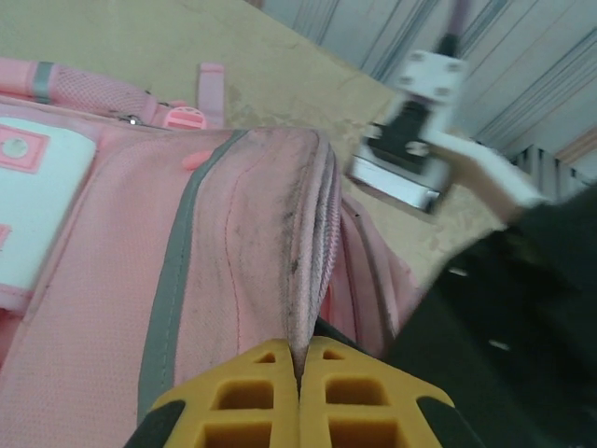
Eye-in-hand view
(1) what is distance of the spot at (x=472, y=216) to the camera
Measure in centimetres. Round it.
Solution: Close to 44 centimetres.
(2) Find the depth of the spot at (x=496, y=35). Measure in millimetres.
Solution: That's 464 millimetres.
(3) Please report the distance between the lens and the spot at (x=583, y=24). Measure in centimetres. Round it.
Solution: About 42 centimetres.
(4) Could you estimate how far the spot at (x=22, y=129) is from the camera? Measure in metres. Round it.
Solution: Somewhere near 0.22 metres.
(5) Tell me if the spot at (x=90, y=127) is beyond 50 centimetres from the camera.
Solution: no
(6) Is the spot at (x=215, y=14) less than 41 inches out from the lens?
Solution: yes
